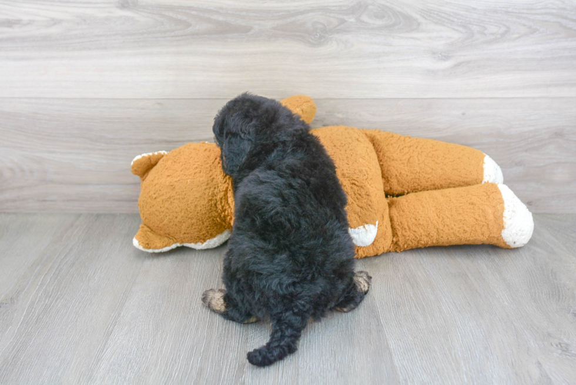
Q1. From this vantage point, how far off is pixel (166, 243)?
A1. 72.8 cm.

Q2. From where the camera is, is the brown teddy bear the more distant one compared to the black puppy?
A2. Yes.

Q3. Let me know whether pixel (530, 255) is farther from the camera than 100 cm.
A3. No.

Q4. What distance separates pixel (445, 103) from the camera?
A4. 76.8 cm.

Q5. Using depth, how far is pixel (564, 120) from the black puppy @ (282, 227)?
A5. 54.4 cm.

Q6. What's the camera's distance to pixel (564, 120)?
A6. 77.4 cm.

